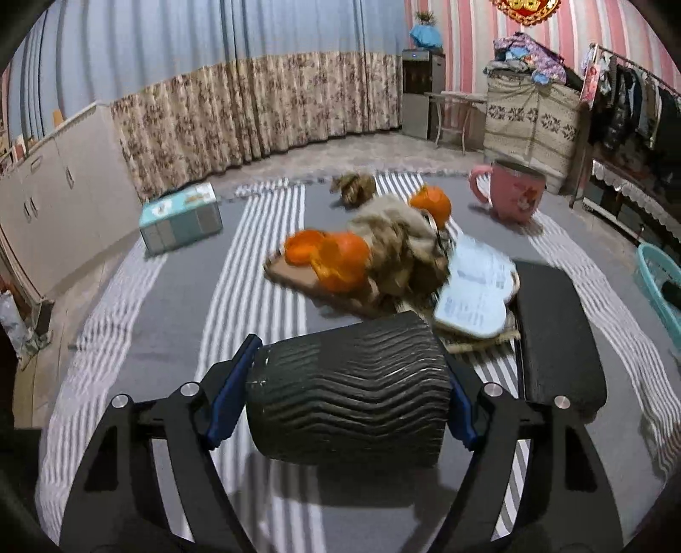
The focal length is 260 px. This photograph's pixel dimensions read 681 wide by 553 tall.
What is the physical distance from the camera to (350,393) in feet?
0.259

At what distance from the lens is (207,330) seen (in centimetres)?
19.1

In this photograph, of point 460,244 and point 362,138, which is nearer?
point 460,244

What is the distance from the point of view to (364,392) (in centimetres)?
7.9

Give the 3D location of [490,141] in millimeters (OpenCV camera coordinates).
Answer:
(1248, -1075, 1738)

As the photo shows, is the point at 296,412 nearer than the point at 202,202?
Yes

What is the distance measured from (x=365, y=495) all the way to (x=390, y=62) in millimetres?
3154

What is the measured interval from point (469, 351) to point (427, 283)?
0.191 feet

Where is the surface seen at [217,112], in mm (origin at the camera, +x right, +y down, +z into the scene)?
(-971, -1253, 1638)

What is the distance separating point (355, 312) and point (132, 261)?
300 millimetres

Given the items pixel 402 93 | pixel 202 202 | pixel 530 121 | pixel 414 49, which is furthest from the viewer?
pixel 402 93

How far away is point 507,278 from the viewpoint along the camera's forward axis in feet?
0.554

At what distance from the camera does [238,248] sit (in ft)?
0.908

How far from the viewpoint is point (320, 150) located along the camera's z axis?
2189 millimetres

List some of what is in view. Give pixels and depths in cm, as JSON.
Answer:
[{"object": "dark ribbed paper cup", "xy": [346, 391], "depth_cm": 7.9}]

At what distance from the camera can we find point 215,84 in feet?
4.861

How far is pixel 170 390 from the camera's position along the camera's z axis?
0.484 feet

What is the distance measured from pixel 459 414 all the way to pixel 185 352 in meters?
0.192
